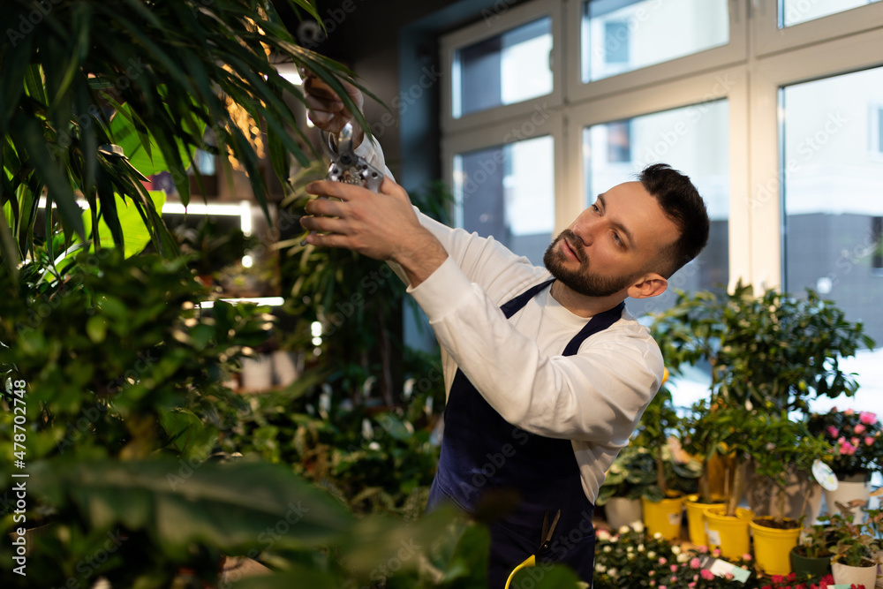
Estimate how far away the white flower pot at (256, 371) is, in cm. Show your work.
Edges: (260, 354), (260, 391)
True size ≈ 22.0 cm
Apparent size = 391 - 354 = 37 px
Focal length ≈ 640 px
Distance = focal length × true size / apparent size = 640 × 22.0 / 37 = 380.5 cm
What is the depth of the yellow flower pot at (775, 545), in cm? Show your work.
Edges: (771, 516), (771, 574)
True size ≈ 17.9 cm
Apparent size = 574 - 516 = 58 px
Distance = focal length × true size / apparent size = 640 × 17.9 / 58 = 197.5 cm
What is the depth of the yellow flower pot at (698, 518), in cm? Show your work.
Edges: (698, 494), (698, 546)
True size ≈ 18.2 cm
Apparent size = 546 - 494 = 52 px
Distance = focal length × true size / apparent size = 640 × 18.2 / 52 = 224.0 cm
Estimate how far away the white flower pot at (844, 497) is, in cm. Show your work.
Edges: (824, 495), (869, 495)
True size ≈ 13.9 cm
Apparent size = 869 - 824 = 45 px
Distance = focal length × true size / apparent size = 640 × 13.9 / 45 = 197.7 cm
